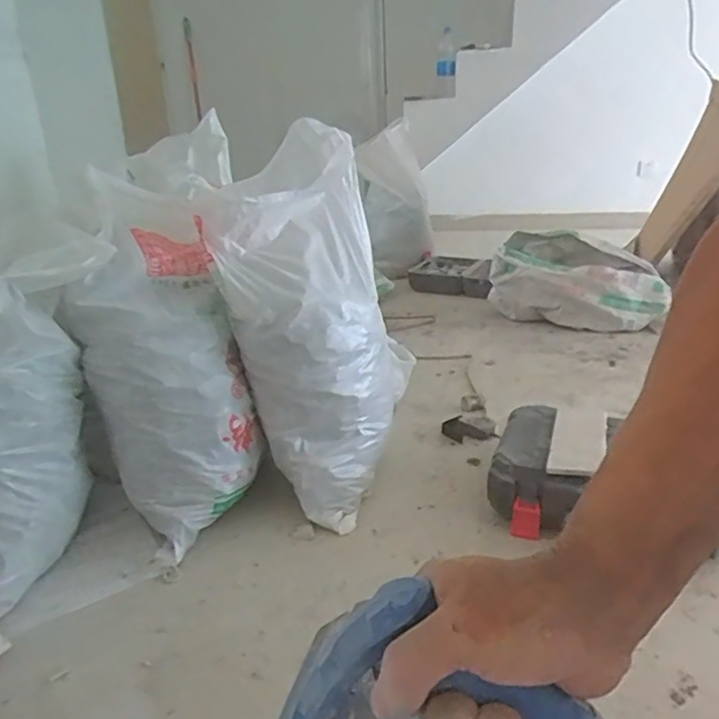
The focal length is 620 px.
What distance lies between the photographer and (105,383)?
3.662 ft

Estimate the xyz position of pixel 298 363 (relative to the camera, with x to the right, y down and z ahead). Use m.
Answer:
(-0.115, 0.007, 1.158)

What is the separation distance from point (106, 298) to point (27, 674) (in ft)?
1.901

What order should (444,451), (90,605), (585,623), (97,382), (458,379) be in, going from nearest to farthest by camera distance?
(585,623) → (90,605) → (97,382) → (444,451) → (458,379)

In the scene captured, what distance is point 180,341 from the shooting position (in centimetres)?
109.4

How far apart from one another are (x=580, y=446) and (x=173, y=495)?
2.385ft

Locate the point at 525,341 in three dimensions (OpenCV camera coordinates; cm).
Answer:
(52.7, -5.8, 196.2)

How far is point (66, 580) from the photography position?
1052 millimetres

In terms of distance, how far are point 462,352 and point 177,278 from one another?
989 millimetres

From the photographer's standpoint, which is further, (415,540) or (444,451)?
(444,451)

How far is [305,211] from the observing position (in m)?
1.190

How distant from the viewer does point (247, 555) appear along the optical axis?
109.1 centimetres

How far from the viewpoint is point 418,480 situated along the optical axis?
127.9 centimetres

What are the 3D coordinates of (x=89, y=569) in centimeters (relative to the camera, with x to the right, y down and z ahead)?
(-47.0, 36.4, 107.7)

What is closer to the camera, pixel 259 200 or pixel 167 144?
pixel 259 200

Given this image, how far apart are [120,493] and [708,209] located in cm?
204.2

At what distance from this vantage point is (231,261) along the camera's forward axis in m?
1.120

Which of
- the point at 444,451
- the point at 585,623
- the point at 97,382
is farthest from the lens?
the point at 444,451

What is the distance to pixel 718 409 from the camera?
0.285 metres

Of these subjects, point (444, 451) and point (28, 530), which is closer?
point (28, 530)

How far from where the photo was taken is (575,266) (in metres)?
1.944

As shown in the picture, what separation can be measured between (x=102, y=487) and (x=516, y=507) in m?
0.837

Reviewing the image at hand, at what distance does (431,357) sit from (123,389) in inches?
38.98
